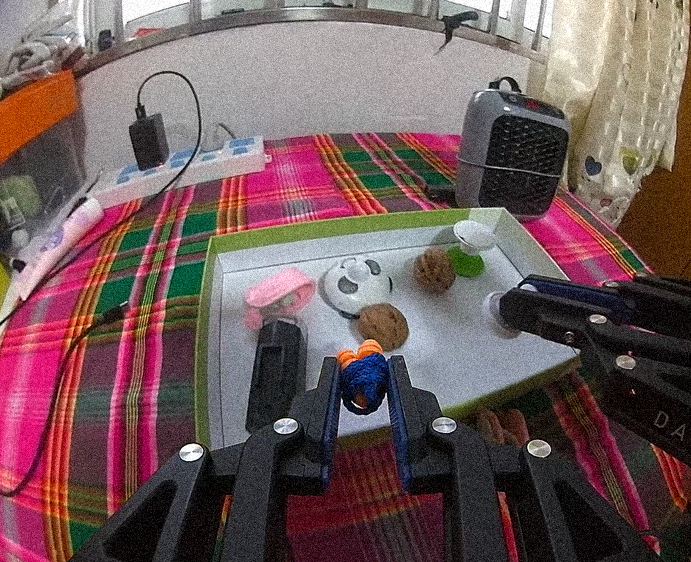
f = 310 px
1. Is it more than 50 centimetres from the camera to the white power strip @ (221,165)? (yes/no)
No
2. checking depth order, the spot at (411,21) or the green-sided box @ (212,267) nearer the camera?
The green-sided box @ (212,267)
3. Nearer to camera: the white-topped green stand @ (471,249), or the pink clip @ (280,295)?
The pink clip
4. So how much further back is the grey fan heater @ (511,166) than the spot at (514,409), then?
9.8 centimetres
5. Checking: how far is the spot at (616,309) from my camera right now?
9.5 centimetres
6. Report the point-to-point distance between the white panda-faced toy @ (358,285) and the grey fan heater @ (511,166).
18.1 centimetres
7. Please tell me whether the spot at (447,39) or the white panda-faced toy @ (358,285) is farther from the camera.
The spot at (447,39)
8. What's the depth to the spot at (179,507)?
4.6 centimetres
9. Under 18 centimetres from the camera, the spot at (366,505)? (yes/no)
Yes
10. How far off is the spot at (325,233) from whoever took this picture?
21.8 centimetres
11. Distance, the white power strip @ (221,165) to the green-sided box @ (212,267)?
20.1 centimetres
